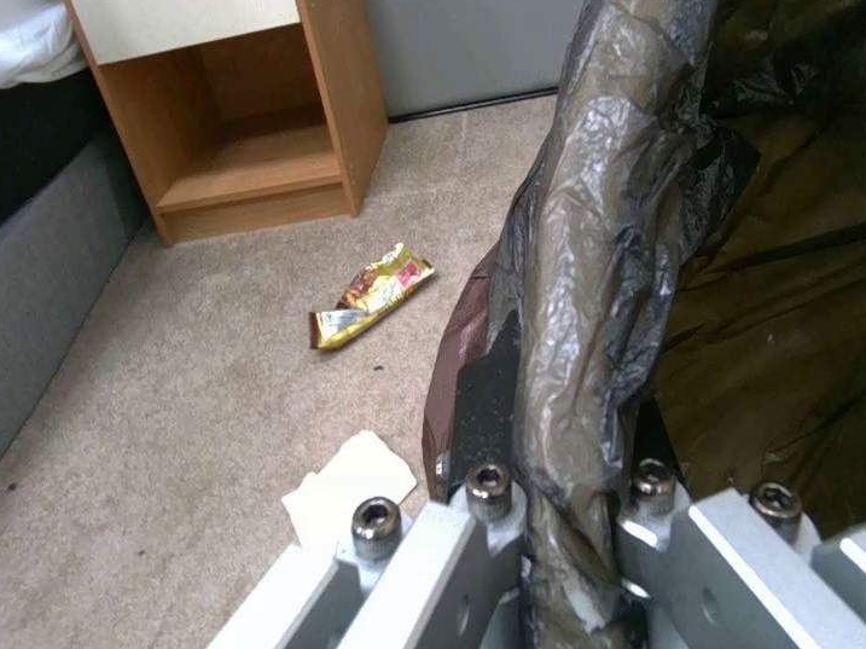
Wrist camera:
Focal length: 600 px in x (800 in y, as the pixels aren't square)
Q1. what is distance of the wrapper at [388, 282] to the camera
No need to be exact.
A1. 34 inches.

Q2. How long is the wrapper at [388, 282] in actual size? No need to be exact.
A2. 7 inches.

